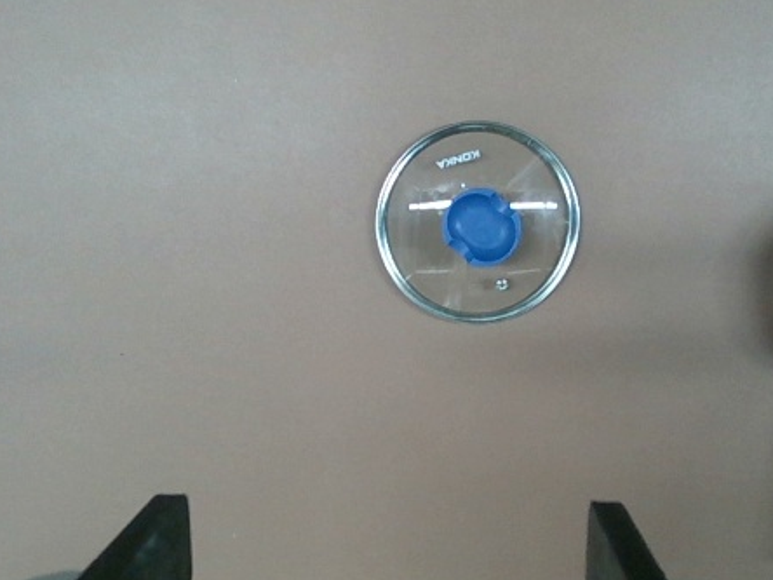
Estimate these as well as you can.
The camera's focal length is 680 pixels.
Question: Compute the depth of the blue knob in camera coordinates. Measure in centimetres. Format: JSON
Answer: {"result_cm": 52.0}

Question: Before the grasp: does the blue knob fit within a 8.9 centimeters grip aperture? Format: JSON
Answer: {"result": true}

